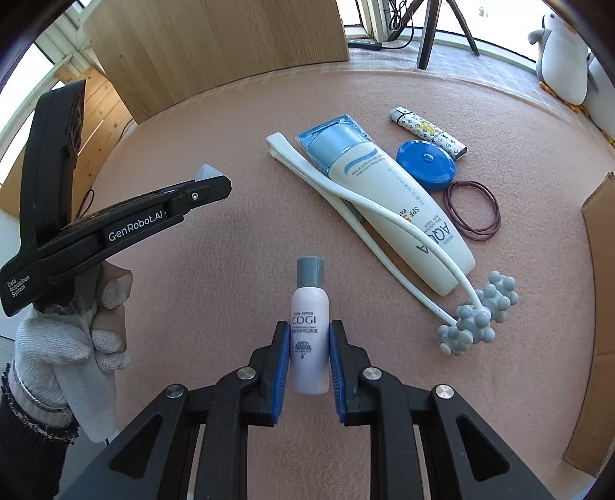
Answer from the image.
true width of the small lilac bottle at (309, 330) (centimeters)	1.9
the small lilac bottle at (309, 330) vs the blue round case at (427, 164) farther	blue round case
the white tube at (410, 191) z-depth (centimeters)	13.6
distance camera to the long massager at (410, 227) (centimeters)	12.0
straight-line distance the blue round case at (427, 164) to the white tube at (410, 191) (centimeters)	4.4
